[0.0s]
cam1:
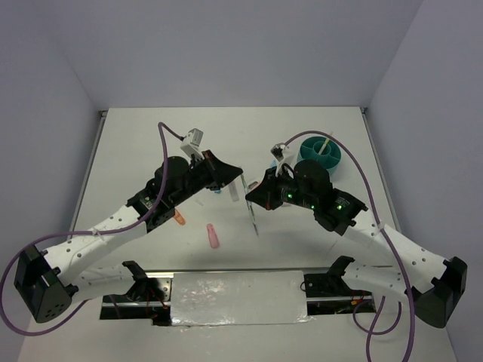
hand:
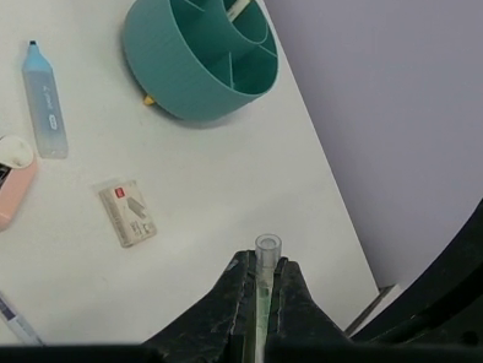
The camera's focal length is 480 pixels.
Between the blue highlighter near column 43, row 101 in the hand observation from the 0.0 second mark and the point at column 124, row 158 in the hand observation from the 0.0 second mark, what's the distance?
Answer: about 3.4 in
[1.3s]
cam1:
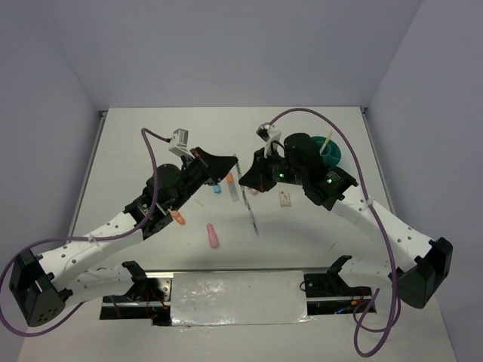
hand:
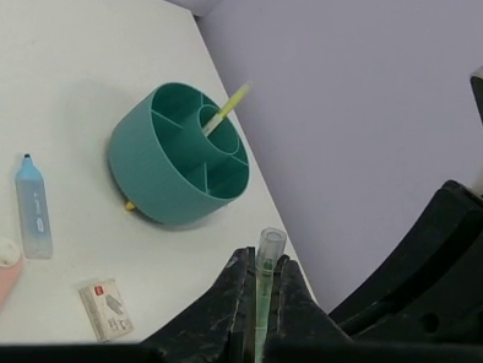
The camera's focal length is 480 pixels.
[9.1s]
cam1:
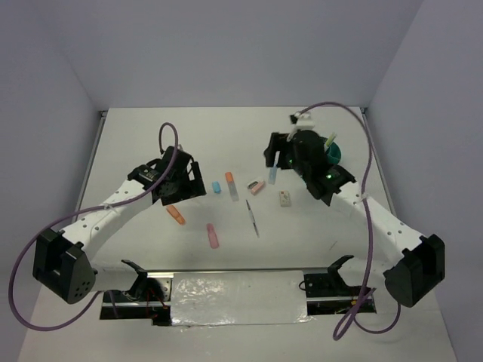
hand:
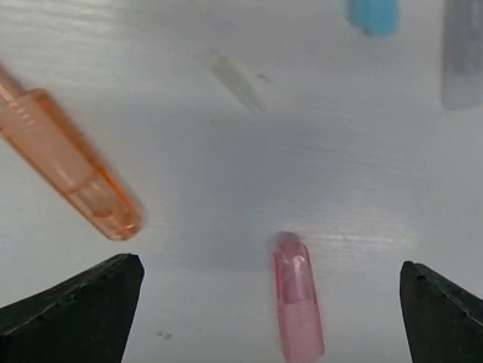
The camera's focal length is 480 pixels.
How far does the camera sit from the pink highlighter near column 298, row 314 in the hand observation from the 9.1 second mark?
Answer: about 11.3 in
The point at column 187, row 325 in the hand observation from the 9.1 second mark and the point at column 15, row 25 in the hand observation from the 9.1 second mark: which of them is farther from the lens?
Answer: the point at column 187, row 325 in the hand observation from the 9.1 second mark
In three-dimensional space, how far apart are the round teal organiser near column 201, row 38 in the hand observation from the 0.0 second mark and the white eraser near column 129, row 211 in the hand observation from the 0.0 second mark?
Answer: about 7.1 in
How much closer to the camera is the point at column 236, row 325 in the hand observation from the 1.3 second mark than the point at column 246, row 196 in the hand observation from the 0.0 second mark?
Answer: 19.1 in
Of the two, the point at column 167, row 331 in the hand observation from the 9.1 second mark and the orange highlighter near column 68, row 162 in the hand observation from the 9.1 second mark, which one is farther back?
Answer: the point at column 167, row 331 in the hand observation from the 9.1 second mark
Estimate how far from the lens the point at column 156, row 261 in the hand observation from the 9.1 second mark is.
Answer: about 10.8 in
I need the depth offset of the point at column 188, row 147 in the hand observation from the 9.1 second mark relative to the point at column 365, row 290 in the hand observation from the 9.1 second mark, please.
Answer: about -1.8 in
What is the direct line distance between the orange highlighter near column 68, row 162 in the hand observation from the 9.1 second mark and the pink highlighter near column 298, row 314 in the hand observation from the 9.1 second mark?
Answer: about 6.1 in
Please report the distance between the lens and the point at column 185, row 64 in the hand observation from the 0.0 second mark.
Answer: about 17.7 in
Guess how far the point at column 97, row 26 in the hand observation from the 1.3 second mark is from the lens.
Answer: about 25.9 in
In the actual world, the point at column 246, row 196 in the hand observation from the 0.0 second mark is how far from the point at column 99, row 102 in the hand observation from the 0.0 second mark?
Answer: about 7.7 in
